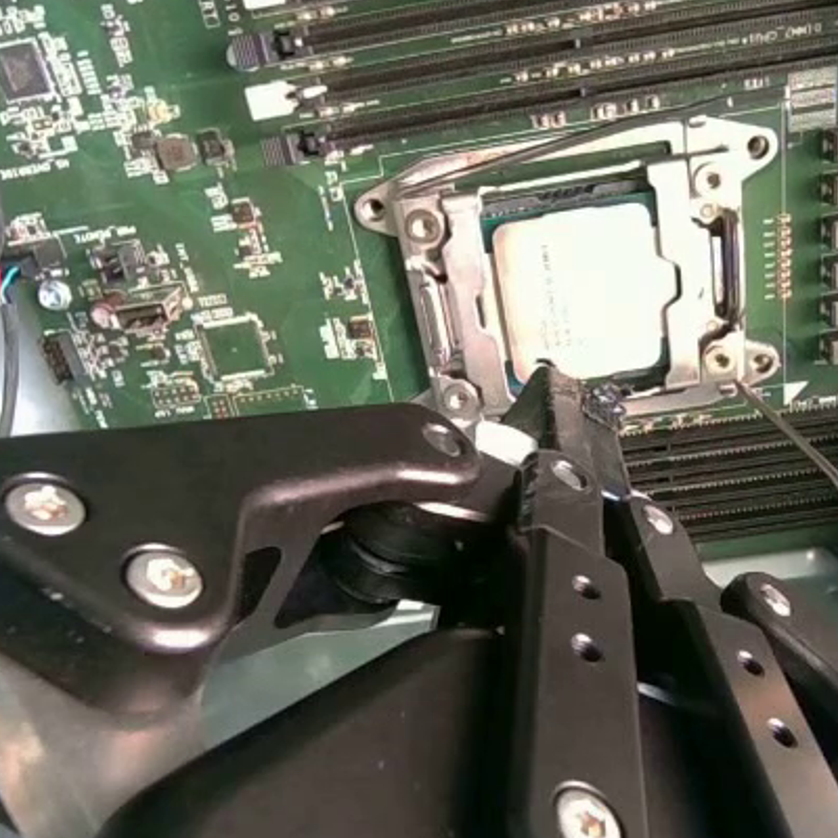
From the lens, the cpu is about 21 cm away.
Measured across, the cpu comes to 4 cm.
